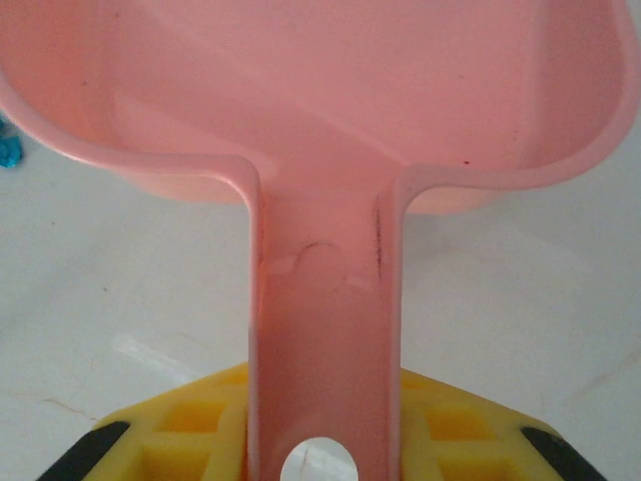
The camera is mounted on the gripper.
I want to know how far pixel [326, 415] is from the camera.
Looks like 6.4 cm.
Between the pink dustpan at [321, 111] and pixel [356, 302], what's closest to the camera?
Pixel [356, 302] sits closer.
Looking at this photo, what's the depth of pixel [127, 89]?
About 10.5 cm from the camera.
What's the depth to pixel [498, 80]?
I'd say 11.2 cm.
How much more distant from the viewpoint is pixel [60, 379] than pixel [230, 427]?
About 19.1 cm.
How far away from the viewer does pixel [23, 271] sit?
It's roughly 26.4 cm from the lens.
